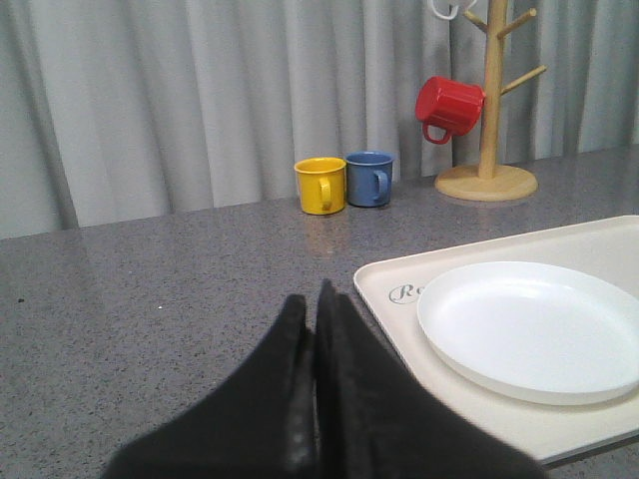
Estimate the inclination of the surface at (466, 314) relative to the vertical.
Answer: Approximately 89°.
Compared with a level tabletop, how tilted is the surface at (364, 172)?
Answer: Approximately 85°.
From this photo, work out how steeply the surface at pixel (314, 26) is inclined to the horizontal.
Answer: Approximately 89°.
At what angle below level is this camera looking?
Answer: Approximately 24°.
